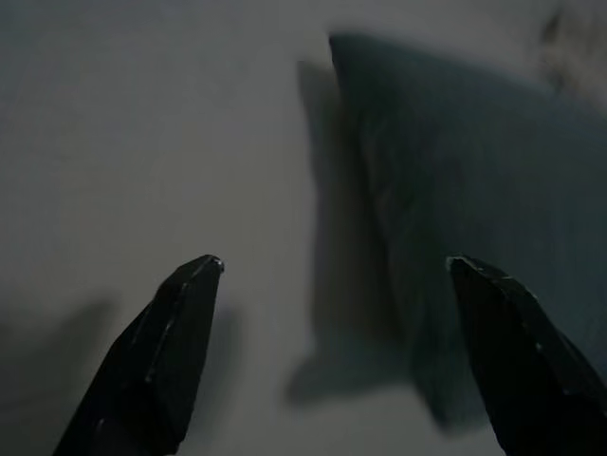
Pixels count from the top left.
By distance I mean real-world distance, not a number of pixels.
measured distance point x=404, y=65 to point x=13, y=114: 24.5 centimetres
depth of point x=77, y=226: 20.4 centimetres
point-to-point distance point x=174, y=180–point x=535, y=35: 95.8 centimetres
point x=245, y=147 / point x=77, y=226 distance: 12.1 centimetres
